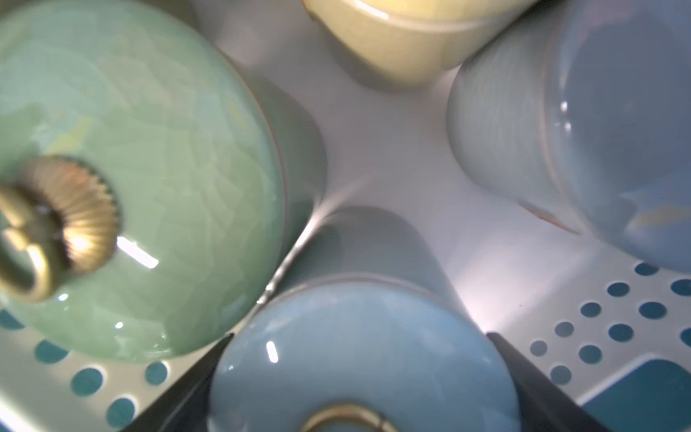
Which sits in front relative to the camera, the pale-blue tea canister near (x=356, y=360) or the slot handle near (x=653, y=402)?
pale-blue tea canister

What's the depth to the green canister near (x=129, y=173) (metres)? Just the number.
0.052

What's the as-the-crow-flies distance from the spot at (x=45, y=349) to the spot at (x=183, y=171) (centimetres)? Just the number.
8.9

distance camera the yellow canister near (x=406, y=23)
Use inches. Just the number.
2.3

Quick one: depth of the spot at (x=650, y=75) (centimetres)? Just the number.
4.9

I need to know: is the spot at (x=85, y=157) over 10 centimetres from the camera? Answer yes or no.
No.

